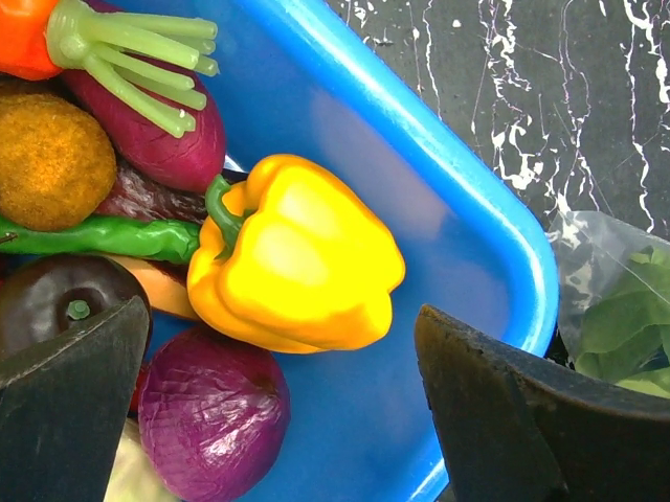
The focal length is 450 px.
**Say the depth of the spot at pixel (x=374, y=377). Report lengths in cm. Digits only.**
19.7

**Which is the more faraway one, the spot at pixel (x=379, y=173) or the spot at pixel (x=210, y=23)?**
spot at pixel (x=379, y=173)

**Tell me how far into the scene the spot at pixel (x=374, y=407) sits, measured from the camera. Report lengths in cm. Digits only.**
18.6

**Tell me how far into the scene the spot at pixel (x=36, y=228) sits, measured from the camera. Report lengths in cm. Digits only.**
15.6

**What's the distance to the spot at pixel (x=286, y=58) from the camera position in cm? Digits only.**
13.4

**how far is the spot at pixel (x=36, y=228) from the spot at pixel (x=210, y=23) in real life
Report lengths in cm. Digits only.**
9.7

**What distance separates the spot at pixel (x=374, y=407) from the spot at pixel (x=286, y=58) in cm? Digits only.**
13.5

